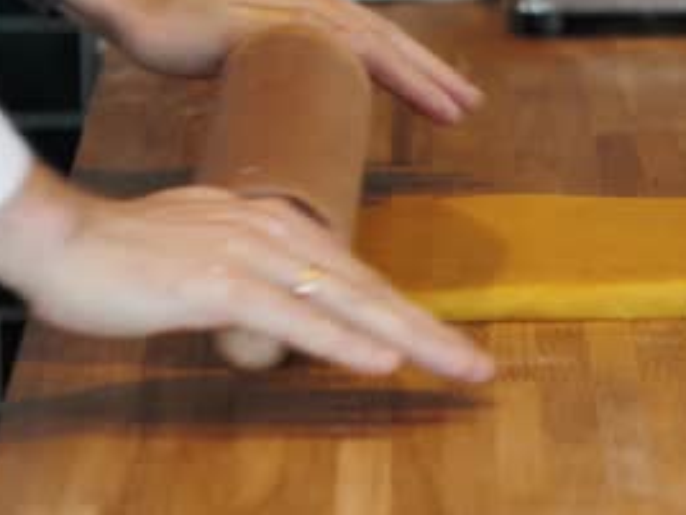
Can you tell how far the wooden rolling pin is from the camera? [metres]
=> 1.35 metres.
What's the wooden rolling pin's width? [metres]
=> 0.06 metres.
